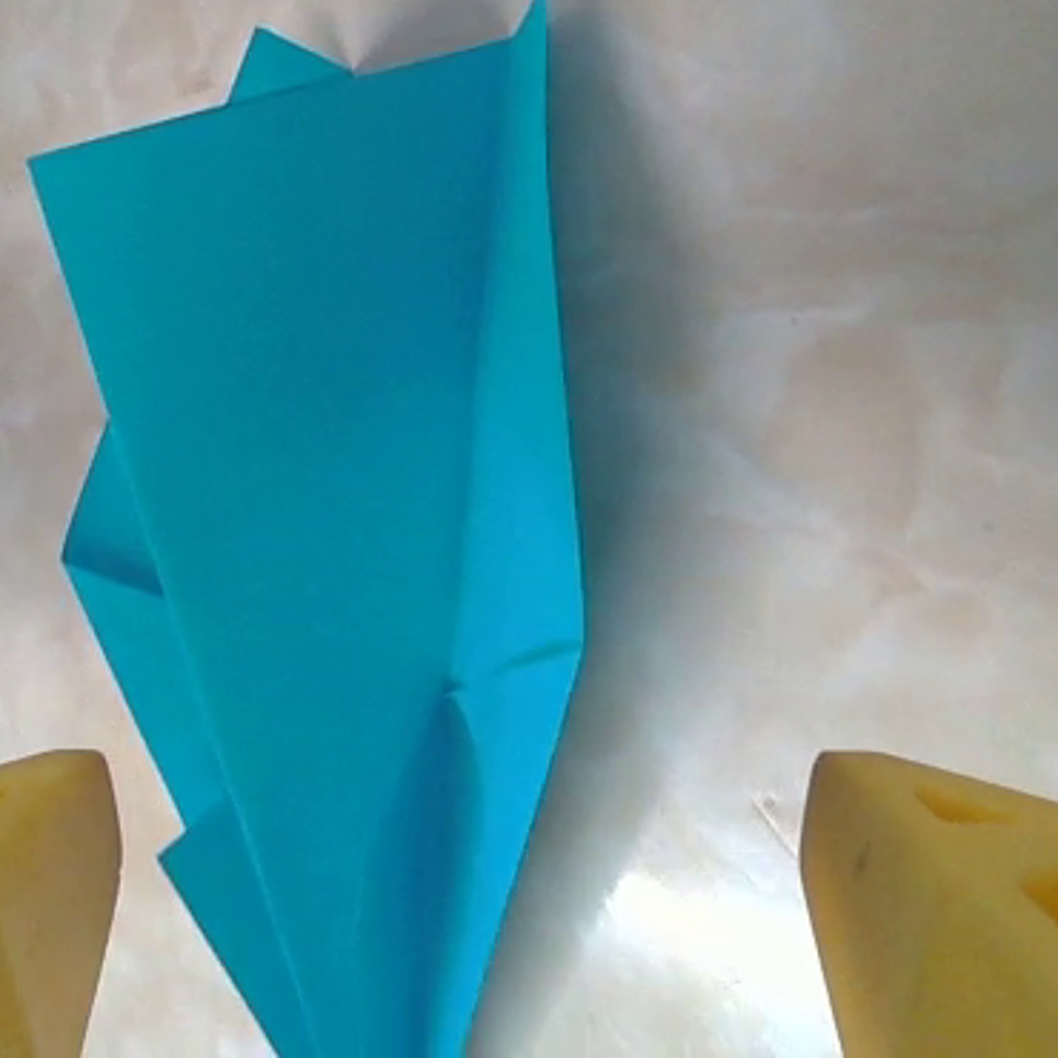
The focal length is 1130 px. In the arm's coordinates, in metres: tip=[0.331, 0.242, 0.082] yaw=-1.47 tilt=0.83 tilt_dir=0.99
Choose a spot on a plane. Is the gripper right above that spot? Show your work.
Plane: at (341, 544)
Going straight down, the gripper lands at: (811, 663)
Gap right in the image: about -0.059 m
Gap up in the image: about 0.015 m
Image right, in the arm's axes = (cos(yaw), sin(yaw)) = (cos(-1.47), sin(-1.47)) = (0.101, -0.995)
Image up, in the arm's axes = (-sin(yaw), cos(yaw)) = (0.995, 0.101)
Move = gap right * image right + gap up * image up = -0.059 * (0.101, -0.995) + 0.015 * (0.995, 0.101) = (0.009, 0.060) m
Target = tip + move = (0.331, 0.242) + (0.009, 0.060) = (0.340, 0.302) m
Distance to move = sqrt(0.009^2 + 0.060^2) = 0.061 m
Lined up (within 0.02 m)? 0.061 >= 0.02, so no
